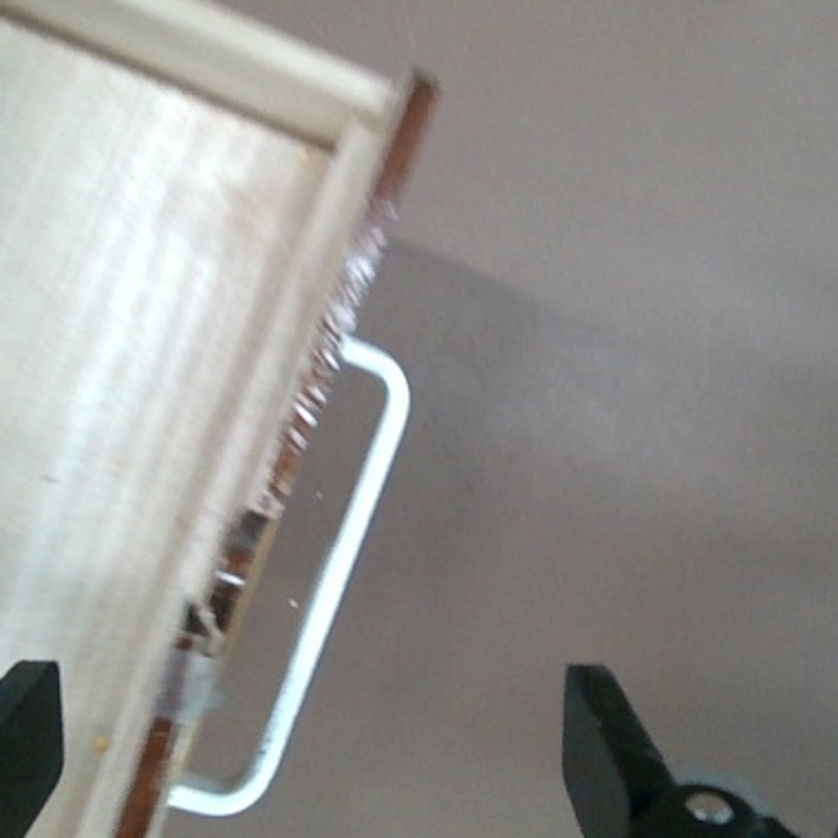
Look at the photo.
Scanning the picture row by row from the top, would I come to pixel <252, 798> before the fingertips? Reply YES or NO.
NO
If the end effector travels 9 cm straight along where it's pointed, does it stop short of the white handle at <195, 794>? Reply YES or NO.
YES
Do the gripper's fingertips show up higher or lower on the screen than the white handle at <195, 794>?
higher
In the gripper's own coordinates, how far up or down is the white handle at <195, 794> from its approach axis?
11.1 cm down
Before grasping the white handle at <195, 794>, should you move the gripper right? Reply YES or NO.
NO
